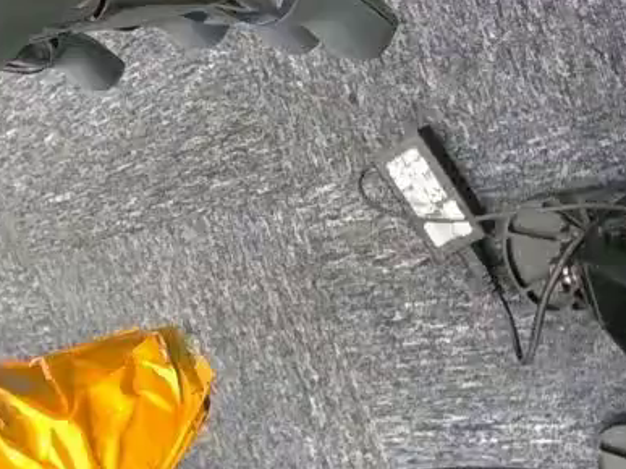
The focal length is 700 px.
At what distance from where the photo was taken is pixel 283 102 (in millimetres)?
698

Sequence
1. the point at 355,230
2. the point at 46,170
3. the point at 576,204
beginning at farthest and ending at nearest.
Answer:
the point at 46,170
the point at 355,230
the point at 576,204

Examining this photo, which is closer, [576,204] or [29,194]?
[576,204]

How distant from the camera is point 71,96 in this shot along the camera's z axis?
2.785 ft

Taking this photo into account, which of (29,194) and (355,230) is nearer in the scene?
(355,230)

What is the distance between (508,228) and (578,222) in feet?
0.189

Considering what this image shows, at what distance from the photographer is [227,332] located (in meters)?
0.823

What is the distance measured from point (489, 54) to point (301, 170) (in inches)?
8.37

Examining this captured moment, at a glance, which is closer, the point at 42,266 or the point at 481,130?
the point at 481,130

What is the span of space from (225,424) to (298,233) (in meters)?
0.293

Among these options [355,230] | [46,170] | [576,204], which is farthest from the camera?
[46,170]

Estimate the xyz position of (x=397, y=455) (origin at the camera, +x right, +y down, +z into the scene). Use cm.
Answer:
(8.5, 23.2, 75.6)

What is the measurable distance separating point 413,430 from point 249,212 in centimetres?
28.2

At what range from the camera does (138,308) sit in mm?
892

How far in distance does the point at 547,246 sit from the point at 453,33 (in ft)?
0.630

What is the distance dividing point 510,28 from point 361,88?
0.139m

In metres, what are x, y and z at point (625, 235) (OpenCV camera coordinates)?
(0.217, 0.000, 0.524)

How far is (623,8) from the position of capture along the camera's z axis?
535 millimetres

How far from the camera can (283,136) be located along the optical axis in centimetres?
70.8

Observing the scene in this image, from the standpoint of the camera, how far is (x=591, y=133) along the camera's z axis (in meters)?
0.569

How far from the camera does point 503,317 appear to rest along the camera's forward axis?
2.132 feet

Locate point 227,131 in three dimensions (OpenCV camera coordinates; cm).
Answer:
(-9.4, -11.1, 74.1)

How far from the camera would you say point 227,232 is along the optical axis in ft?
2.558
